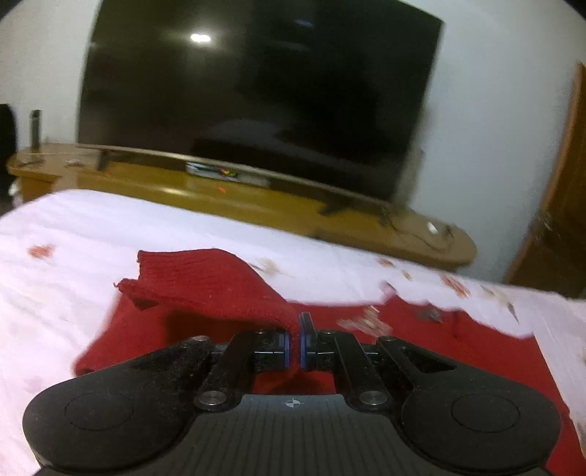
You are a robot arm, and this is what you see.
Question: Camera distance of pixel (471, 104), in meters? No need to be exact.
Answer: The camera is 0.84 m from pixel (471, 104).

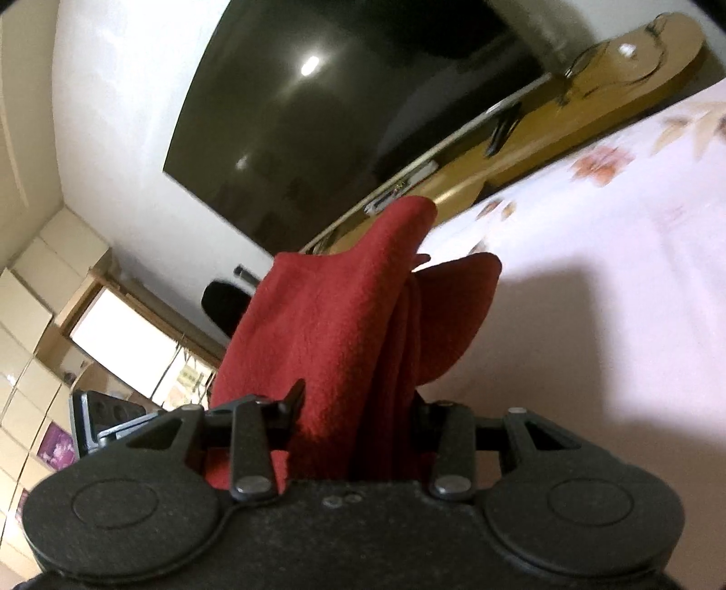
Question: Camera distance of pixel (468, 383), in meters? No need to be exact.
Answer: The camera is 0.23 m from pixel (468, 383).

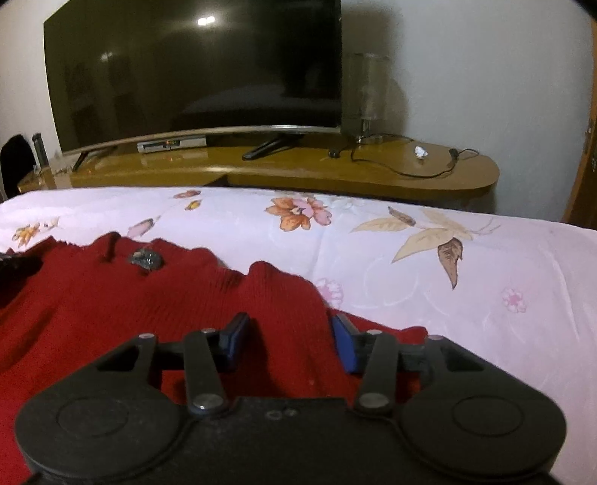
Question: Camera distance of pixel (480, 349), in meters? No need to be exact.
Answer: The camera is 0.14 m from pixel (480, 349).

